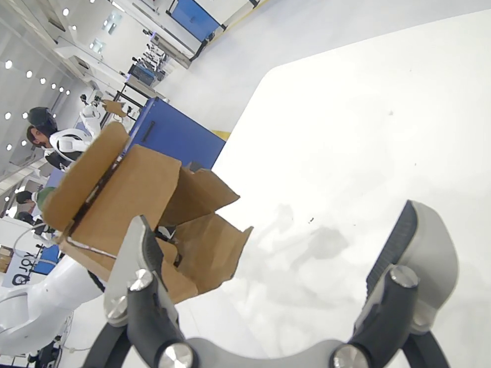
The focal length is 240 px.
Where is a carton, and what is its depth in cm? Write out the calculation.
Location: (93, 206)
Edge pixels: (64, 177), (236, 267)
Span in pixels = sqrt((236 - 64)^2 + (267 - 177)^2) = 194 px
Real span ≈ 13.0 cm
Distance from the camera = focal length * real span / span in pixels = 240 * 13.0 / 194 = 16.1 cm
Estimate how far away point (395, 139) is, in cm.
34.5
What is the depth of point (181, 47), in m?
4.977
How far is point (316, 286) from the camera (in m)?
0.332
